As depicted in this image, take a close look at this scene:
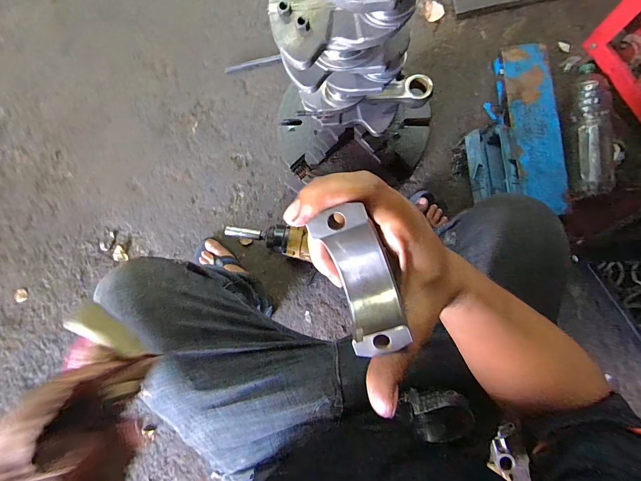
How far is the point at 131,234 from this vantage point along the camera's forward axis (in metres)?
0.925

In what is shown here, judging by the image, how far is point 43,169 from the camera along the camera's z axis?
975 millimetres

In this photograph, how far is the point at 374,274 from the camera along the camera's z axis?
0.633 ft

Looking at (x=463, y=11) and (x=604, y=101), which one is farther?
(x=463, y=11)

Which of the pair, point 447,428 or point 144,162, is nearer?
point 447,428

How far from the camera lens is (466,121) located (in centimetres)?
85.5

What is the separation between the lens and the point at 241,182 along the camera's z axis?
90.2cm

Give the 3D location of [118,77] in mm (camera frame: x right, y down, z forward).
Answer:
(-595, -479, 977)

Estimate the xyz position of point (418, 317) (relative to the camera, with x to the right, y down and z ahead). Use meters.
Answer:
(0.057, 0.044, 0.192)

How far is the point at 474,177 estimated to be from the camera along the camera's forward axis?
76.2 centimetres

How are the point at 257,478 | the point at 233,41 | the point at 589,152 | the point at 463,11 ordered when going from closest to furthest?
1. the point at 257,478
2. the point at 589,152
3. the point at 463,11
4. the point at 233,41

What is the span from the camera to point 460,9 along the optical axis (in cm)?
84.9

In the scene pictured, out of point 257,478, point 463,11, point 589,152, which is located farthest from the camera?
point 463,11

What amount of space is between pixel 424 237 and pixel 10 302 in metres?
1.193

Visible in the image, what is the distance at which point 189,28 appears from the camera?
3.188 feet

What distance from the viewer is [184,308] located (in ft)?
1.288

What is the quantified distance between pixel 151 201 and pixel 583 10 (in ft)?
3.955

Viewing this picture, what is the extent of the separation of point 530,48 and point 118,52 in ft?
3.678

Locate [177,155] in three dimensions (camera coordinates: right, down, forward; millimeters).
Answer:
(-398, -237, 926)

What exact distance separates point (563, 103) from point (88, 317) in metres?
1.033

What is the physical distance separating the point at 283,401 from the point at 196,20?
106.9 cm

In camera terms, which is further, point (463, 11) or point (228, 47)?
point (228, 47)

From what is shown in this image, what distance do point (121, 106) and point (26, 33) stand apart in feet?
1.352
